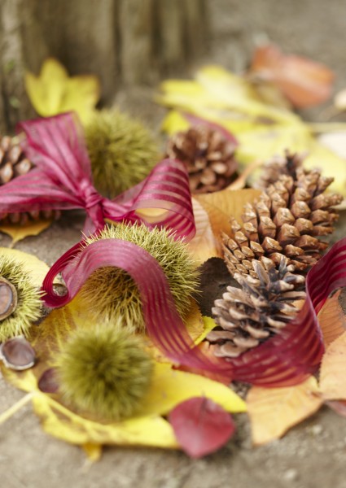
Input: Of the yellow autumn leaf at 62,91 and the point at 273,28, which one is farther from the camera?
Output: the point at 273,28
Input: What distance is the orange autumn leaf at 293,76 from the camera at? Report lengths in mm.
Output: 785 millimetres
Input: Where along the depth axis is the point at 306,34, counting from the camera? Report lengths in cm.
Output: 85.7 centimetres
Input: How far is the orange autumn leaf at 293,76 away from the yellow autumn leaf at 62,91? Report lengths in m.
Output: 0.209 metres
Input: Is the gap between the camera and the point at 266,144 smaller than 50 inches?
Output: yes
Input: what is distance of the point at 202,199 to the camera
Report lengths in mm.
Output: 560 millimetres
